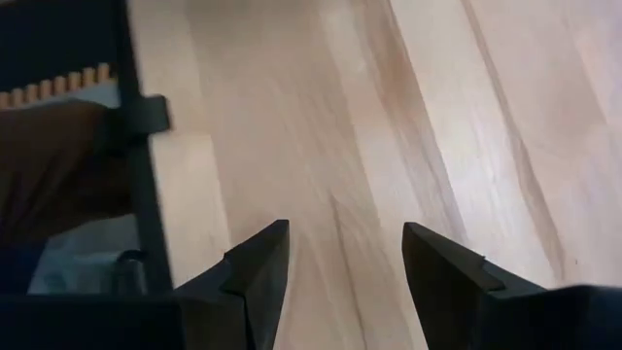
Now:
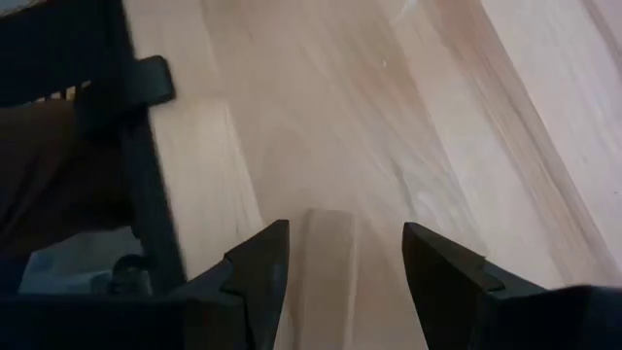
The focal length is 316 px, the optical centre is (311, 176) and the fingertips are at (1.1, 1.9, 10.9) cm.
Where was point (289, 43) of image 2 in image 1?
[262, 93]
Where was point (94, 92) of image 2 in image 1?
[109, 119]
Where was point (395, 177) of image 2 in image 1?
[330, 207]
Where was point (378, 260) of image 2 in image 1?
[312, 269]
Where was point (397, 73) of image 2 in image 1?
[342, 125]
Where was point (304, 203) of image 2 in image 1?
[261, 220]
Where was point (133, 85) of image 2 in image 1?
[139, 115]
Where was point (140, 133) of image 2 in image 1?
[142, 154]
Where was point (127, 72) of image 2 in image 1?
[135, 105]
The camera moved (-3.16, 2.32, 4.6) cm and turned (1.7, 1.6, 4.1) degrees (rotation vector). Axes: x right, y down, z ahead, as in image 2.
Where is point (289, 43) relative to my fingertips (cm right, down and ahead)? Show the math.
Same point in image 1: (262, 93)
Lens distortion: small
With the camera's turn undone = (262, 93) rotated by (-1.7, -1.6, -4.1) degrees = (248, 107)
Parallax in y = 107 − 43 = 64 px
Pixels from centre = 107 − 176 = -69 px
Depth = (focal length × move down − pixels from centre × move ahead) / parallax = (316 × 2.32 − (-69) × 4.6) / 64 = (733.12 − (-317.4)) / 64 = 1050.52 / 64 = 16.4 cm
Right of the camera = (x − centre x) × depth / focal length = (289 − 311) × 16.4 / 316 = -1.1 cm
Down from the camera = (y − centre y) × depth / focal length = (43 − 176) × 16.4 / 316 = -6.9 cm
From the fingertips = (right, down, depth) − fingertips = (-1.1, -6.9, 16.4) − (1.1, 1.9, 10.9) = (-2.2, -8.8, 5.5) cm
Between the fingers? no
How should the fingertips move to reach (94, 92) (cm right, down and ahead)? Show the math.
Same point in image 1: (109, 119)
Lens distortion: small
With the camera's turn undone = (109, 119) rotated by (-1.7, -1.6, -4.1) degrees = (94, 143)
Parallax in y = 143 − 92 = 51 px
Pixels from centre = 143 − 176 = -33 px
Depth = (focal length × move down − pixels from centre × move ahead) / parallax = (316 × 2.32 − (-33) × 4.6) / 51 = (733.12 − (-151.8)) / 51 = 884.92 / 51 = 17.4 cm
Right of the camera ≈ -12.1 cm
Down from the camera ≈ -4.7 cm
From the fingertips = (right, down, depth) − fingertips = (-12.1, -4.7, 17.4) − (1.1, 1.9, 10.9) = (-13.2, -6.6, 6.5) cm
Between the fingers? no
